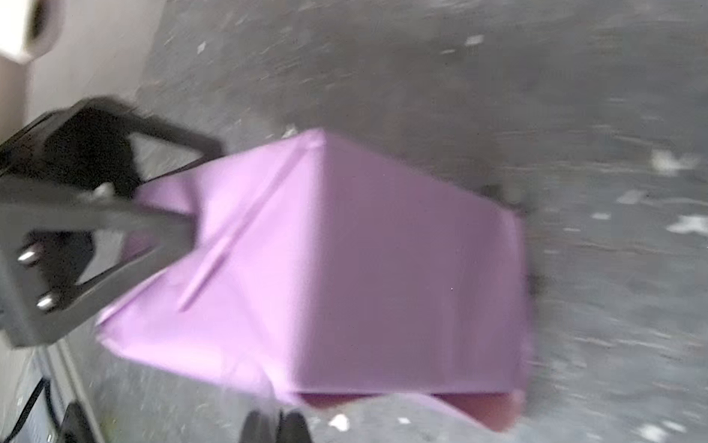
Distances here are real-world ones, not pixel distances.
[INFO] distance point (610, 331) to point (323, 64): 24 cm
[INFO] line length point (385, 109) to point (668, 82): 15 cm
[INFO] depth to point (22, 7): 17 cm
